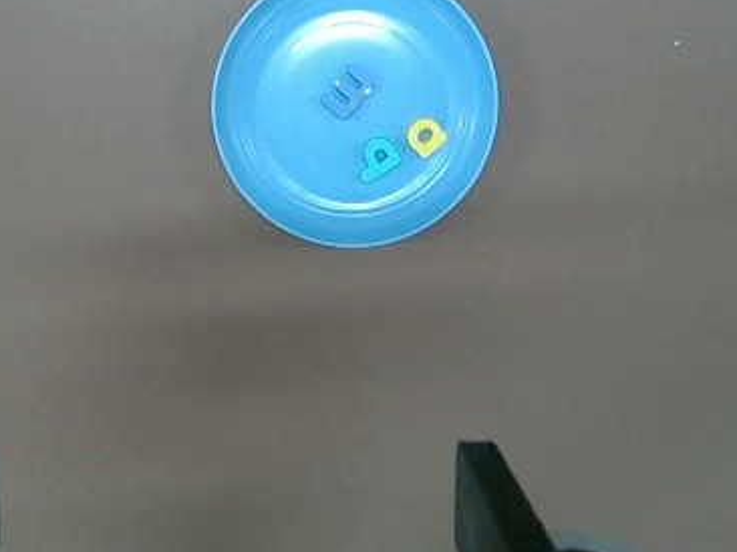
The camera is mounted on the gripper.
Distance the end effector must still advance to draw level with the yellow letter at <425, 138>? -> 39.7 centimetres
To get the tool pointing straight at the teal letter at <383, 156>, which way do I go and by how much? -> right 8.5 centimetres and up 3.3 centimetres
How far must I translate sideways so my jaws align with the blue plate at <288, 156>? -> right 1.7 centimetres
